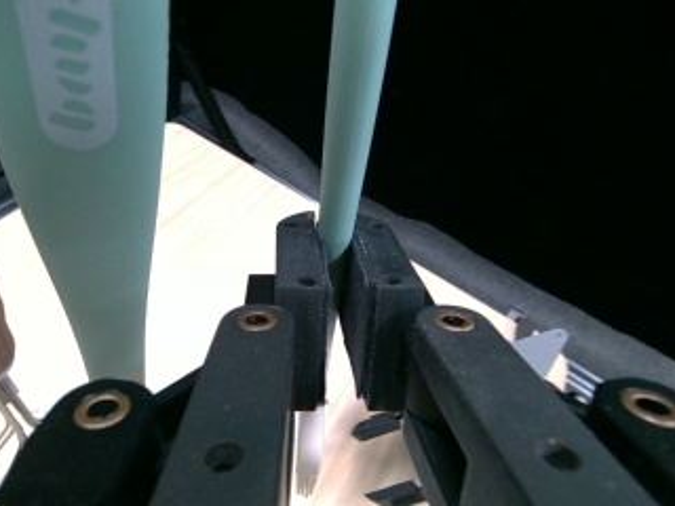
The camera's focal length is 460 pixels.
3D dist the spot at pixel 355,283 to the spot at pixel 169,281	410 millimetres
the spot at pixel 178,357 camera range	416 millimetres
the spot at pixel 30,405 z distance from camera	351 millimetres
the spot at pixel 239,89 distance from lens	1350 millimetres
